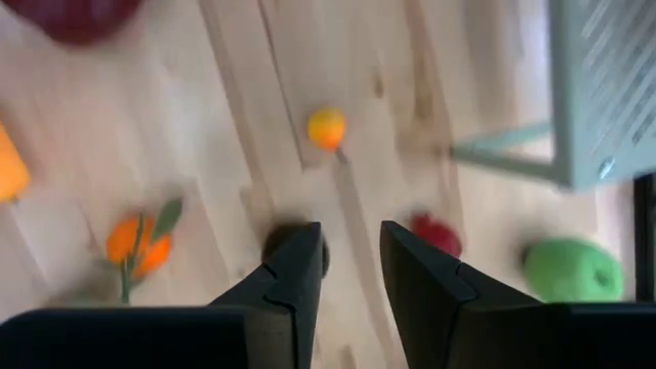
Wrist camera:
<question>Based on this wrist cam shot, is the small orange fruit located at [326, 122] left of where the TCP is now? True or false?</question>
<answer>true</answer>
